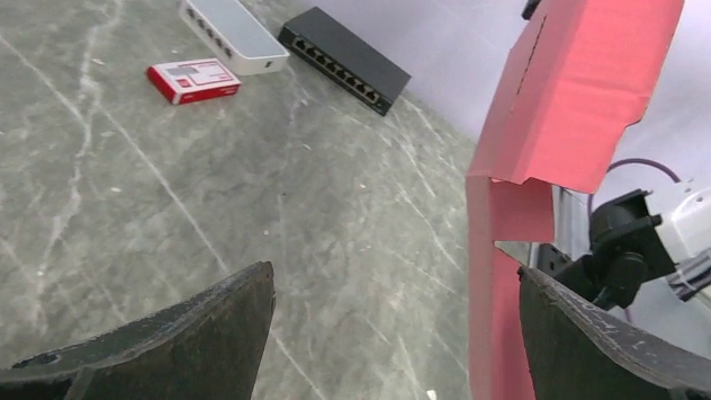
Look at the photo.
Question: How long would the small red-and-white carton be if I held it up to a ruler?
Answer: That's around 7.2 centimetres.

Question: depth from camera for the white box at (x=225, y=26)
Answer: Depth: 50.2 centimetres.

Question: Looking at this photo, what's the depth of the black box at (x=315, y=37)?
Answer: That's 59.2 centimetres.

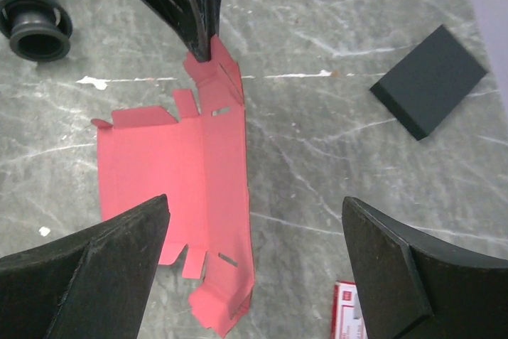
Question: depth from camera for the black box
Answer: Depth: 42.8 centimetres.

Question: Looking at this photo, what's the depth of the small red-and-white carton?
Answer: That's 34.3 centimetres.

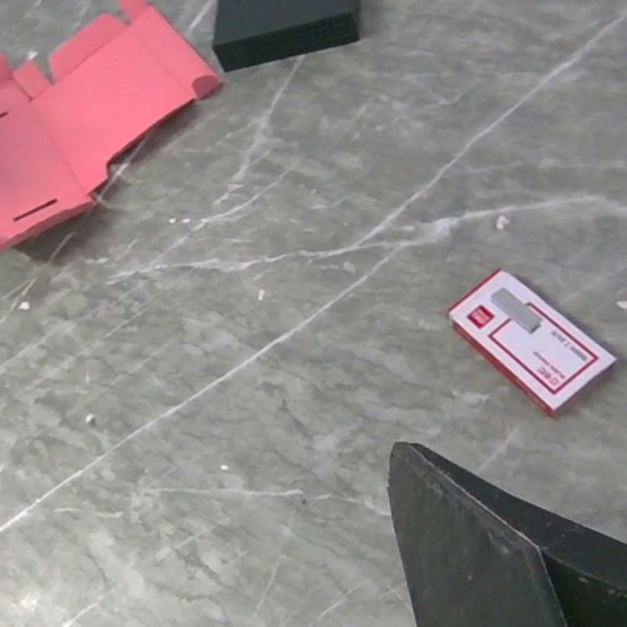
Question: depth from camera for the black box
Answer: Depth: 46.5 centimetres.

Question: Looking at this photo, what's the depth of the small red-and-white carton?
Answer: That's 33.3 centimetres.

